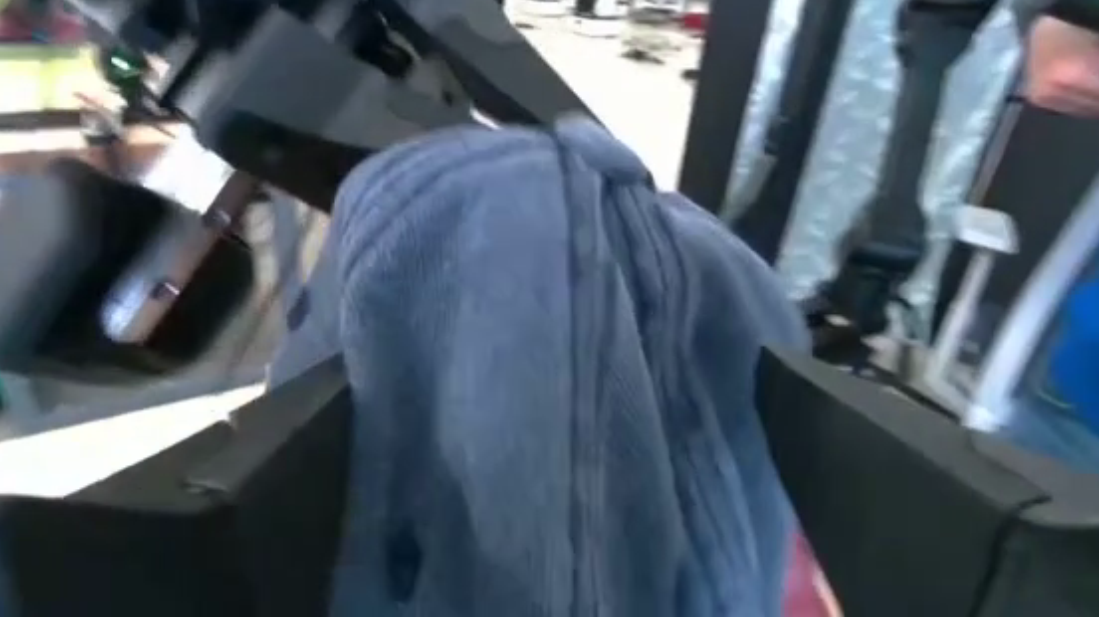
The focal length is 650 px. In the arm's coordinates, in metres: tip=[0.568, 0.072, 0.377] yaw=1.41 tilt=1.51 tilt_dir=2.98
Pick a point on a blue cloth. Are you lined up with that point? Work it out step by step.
Blue cloth: pixel (550, 311)
Spot straight below the gripper: (589, 376)
Gap right in the image ≈ -0.008 m
Gap up in the image ≈ -0.009 m, after correcting for the viewing angle (in raw pixels, the point is above the landing spot)
Image right, in the arm's axes = (cos(yaw), sin(yaw)) = (cos(1.41), sin(1.41)) = (0.160, 0.987)
Image up, in the arm's axes = (-sin(yaw), cos(yaw)) = (-0.987, 0.160)
Move = gap right × image right + gap up × image up = -0.008 × (0.160, 0.987) + (-0.009) × (-0.987, 0.160) = (0.008, -0.009) m
New position = tip + move = (0.568, 0.072) + (0.008, -0.009) = (0.576, 0.063) m
Distance to move = √(0.008² + (-0.009)²) = 0.012 m
Lined up (within 0.02 m)? 0.012 < 0.02, so yes
